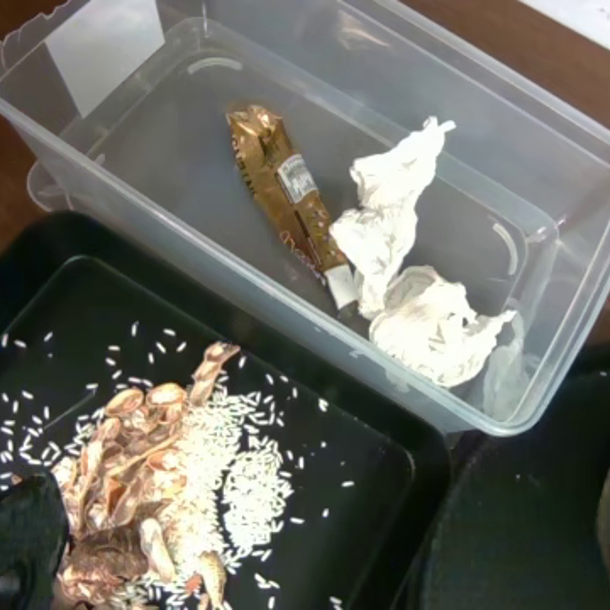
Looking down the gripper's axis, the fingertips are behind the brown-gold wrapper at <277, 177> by 29 centimetres.
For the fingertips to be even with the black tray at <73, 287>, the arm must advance 23 centimetres.
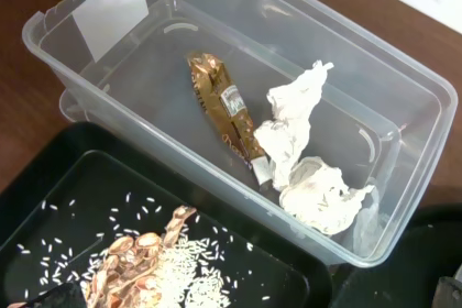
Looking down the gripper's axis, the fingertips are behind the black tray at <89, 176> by 23 centimetres.
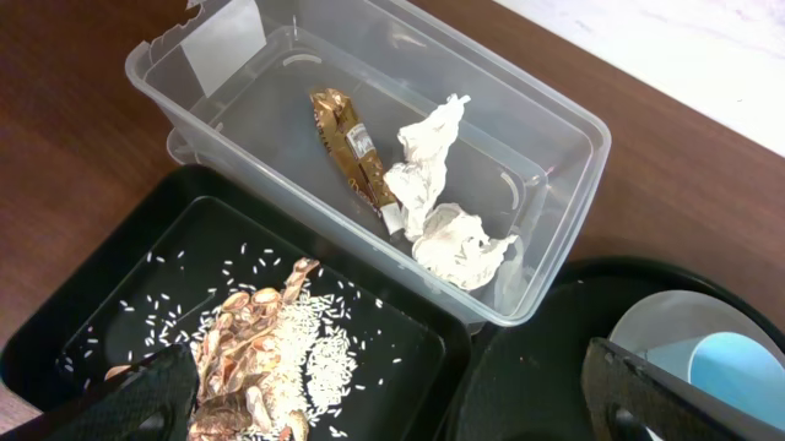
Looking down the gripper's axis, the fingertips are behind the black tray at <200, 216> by 23 centimetres.
